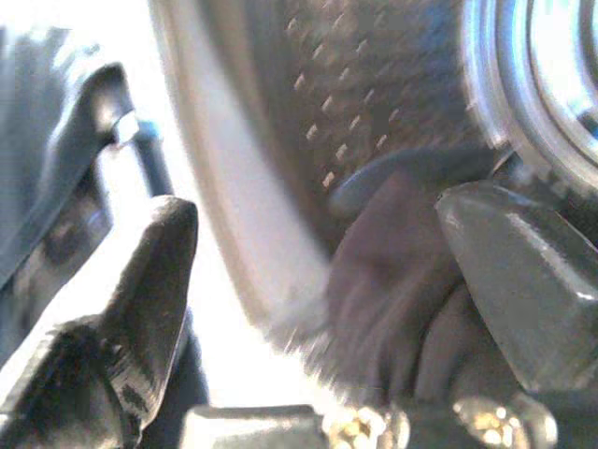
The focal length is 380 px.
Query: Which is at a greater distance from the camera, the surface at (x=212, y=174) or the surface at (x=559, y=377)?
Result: the surface at (x=212, y=174)
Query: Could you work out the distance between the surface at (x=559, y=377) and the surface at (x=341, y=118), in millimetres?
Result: 365 millimetres
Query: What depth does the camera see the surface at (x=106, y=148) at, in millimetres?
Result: 262 millimetres
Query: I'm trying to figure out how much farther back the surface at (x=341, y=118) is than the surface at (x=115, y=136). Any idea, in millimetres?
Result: 144 millimetres
